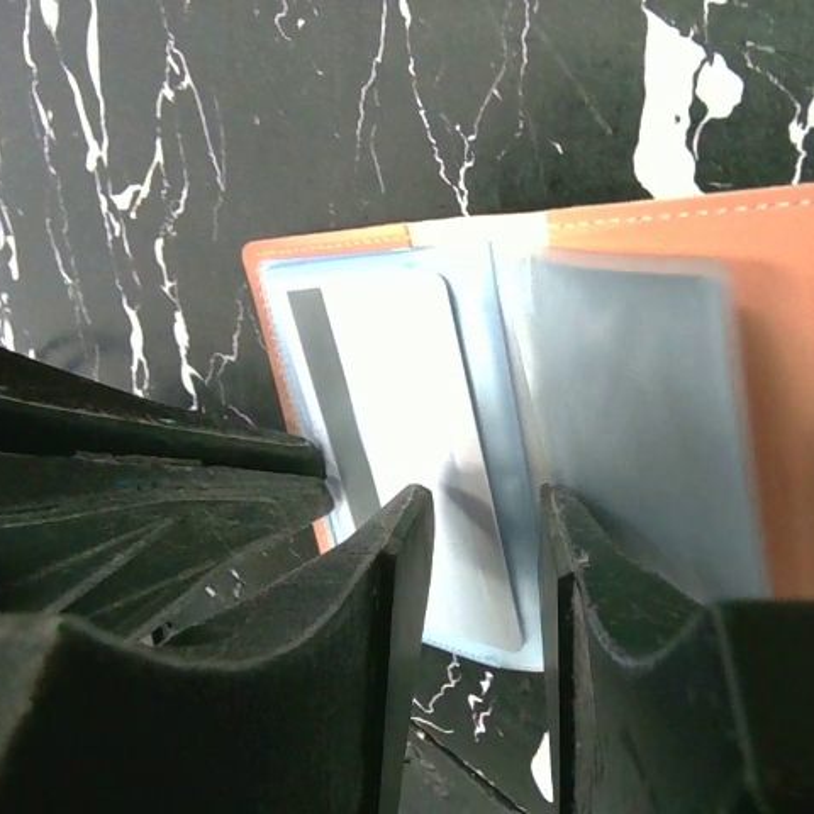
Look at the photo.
1. How much left-right adjustment before the fingers are lined up with the pale card at (384, 399)? Report lengths in meters.
0.02 m left.
2. How far is it, along the gripper's heading, from the fingertips to the pale card at (384, 399)? Report lengths in meters.
0.03 m.
